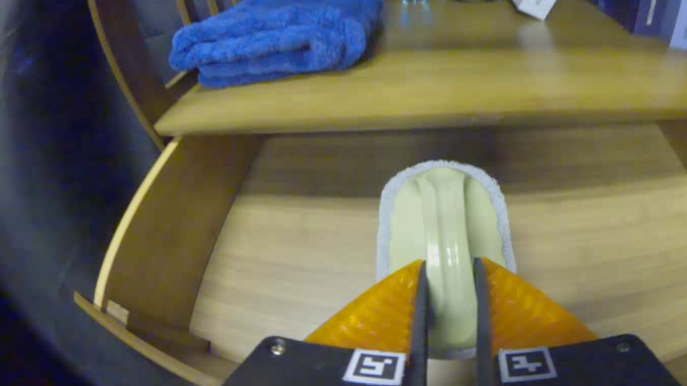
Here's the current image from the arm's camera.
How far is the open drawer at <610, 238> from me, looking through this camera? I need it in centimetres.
21.3 cm
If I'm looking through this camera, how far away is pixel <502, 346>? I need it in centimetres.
7.3 cm
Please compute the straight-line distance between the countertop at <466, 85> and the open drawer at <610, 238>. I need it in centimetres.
19.4 cm
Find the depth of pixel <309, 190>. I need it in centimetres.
34.0 cm
